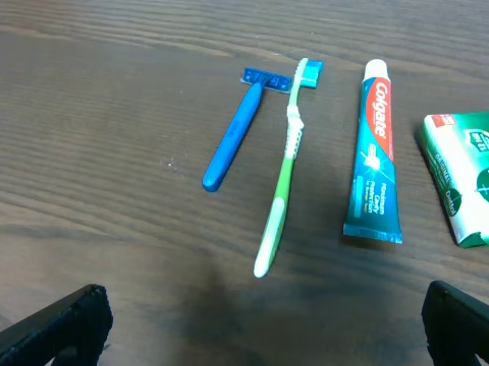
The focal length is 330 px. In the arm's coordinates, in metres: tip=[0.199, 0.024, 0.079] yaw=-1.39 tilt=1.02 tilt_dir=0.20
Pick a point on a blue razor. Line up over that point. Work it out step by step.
Blue razor: at (263, 80)
Going straight down, the gripper lands at: (259, 342)
Error right in the image ≈ 0.002 m
Error up in the image ≈ 0.189 m
Image right, in the arm's axes = (cos(yaw), sin(yaw)) = (cos(-1.39), sin(-1.39)) = (0.180, -0.984)
Image up, in the arm's axes = (-sin(yaw), cos(yaw)) = (0.984, 0.180)
Move = error right · image right + error up · image up = 0.002 · (0.180, -0.984) + 0.189 · (0.984, 0.180) = (0.186, 0.032) m
New position = tip + move = (0.199, 0.024) + (0.186, 0.032) = (0.385, 0.056) m
Length of the move = √(0.186² + 0.032²) = 0.189 m
Lined up before the move (within 0.02 m)? 0.189 ≥ 0.02, so no
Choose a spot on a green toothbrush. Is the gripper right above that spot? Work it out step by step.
Green toothbrush: at (309, 69)
Going straight down, the gripper lands at: (259, 342)
Error right in the image ≈ 0.039 m
Error up in the image ≈ 0.197 m
Image right, in the arm's axes = (cos(yaw), sin(yaw)) = (cos(-1.39), sin(-1.39)) = (0.180, -0.984)
Image up, in the arm's axes = (-sin(yaw), cos(yaw)) = (0.984, 0.180)
Move = error right · image right + error up · image up = 0.039 · (0.180, -0.984) + 0.197 · (0.984, 0.180) = (0.201, -0.003) m
New position = tip + move = (0.199, 0.024) + (0.201, -0.003) = (0.400, 0.021) m
Length of the move = √(0.201² + (-0.003)²) = 0.201 m
Lined up (within 0.02 m)? 0.201 ≥ 0.02, so no
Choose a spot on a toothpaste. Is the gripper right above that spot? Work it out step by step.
Toothpaste: at (372, 223)
Going straight down, the gripper lands at: (259, 342)
Error right in the image ≈ 0.066 m
Error up in the image ≈ 0.063 m
Image right, in the arm's axes = (cos(yaw), sin(yaw)) = (cos(-1.39), sin(-1.39)) = (0.180, -0.984)
Image up, in the arm's axes = (-sin(yaw), cos(yaw)) = (0.984, 0.180)
Move = error right · image right + error up · image up = 0.066 · (0.180, -0.984) + 0.063 · (0.984, 0.180) = (0.074, -0.054) m
New position = tip + move = (0.199, 0.024) + (0.074, -0.054) = (0.273, -0.030) m
Length of the move = √(0.074² + (-0.054)²) = 0.092 m
Lined up (within 0.02 m)? 0.092 ≥ 0.02, so no
